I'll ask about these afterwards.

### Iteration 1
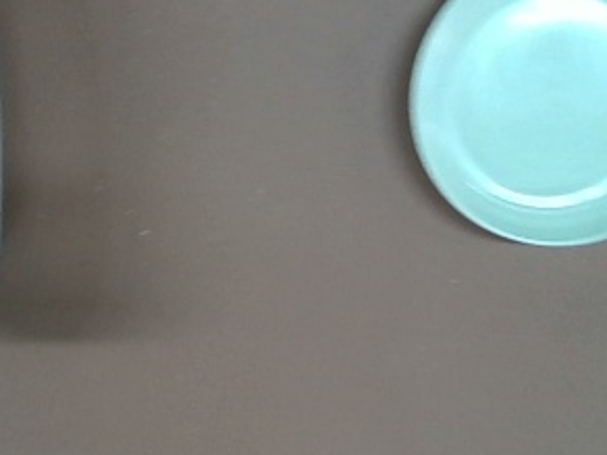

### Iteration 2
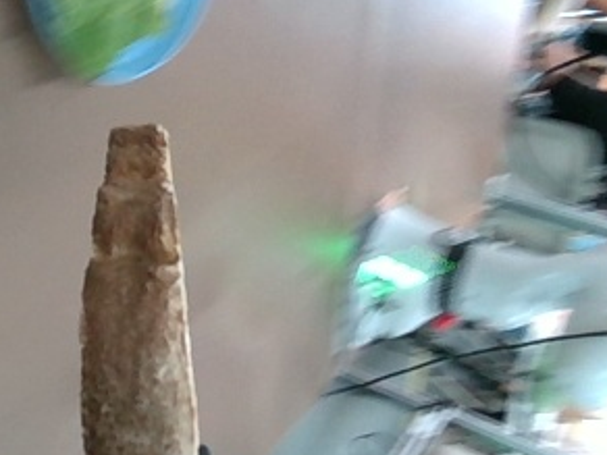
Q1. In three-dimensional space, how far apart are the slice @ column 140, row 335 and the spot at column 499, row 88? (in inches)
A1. 61.2

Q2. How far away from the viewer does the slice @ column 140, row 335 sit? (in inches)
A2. 5.5

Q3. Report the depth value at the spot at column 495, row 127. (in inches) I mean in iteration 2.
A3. 65.8

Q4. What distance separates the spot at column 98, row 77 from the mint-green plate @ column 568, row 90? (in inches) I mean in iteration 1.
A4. 12.6

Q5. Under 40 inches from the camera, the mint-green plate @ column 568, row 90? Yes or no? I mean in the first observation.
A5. Yes.

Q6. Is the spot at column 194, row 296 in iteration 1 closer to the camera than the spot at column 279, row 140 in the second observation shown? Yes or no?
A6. Yes.

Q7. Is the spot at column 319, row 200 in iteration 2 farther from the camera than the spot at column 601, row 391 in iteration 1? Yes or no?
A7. Yes.

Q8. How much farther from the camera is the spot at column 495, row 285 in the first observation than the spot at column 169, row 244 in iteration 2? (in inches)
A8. 17.4

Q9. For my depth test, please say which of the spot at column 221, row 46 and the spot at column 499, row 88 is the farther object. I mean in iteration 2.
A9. spot at column 499, row 88

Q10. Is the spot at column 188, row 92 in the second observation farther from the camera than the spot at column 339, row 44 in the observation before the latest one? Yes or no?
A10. Yes.

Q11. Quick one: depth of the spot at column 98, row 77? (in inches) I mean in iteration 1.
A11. 21.4

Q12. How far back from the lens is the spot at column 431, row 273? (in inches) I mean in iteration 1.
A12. 23.3

